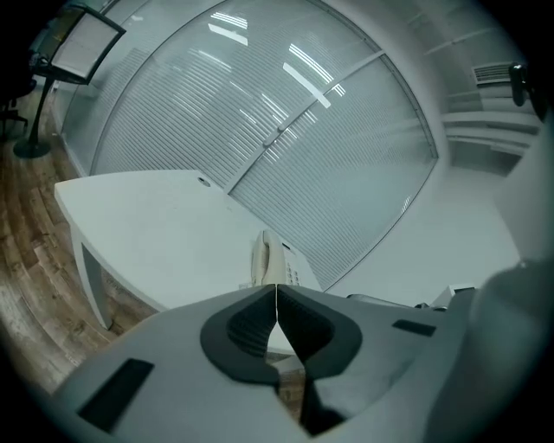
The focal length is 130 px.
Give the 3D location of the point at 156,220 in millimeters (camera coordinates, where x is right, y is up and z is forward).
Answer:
(-236, 2, 202)

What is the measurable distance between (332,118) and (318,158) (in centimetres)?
25.7

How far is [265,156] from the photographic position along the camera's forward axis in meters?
0.649

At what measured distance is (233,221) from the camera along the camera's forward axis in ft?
1.586

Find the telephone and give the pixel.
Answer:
(267,257)

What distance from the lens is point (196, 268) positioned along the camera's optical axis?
20.4 cm

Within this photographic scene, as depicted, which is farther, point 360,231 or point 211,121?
point 360,231

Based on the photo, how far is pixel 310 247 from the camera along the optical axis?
2.857 ft

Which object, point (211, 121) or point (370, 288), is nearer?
point (211, 121)

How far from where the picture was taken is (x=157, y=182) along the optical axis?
27.8 centimetres

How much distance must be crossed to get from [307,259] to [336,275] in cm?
35.0

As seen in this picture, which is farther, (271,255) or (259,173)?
(259,173)

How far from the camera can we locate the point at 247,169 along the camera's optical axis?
2.067ft

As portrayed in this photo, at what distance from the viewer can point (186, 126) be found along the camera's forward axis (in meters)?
0.520

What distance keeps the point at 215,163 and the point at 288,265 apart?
0.608m

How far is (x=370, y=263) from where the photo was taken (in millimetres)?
906

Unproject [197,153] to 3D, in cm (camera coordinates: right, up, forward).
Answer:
(-41.6, 35.7, 58.1)

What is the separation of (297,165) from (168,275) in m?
0.711
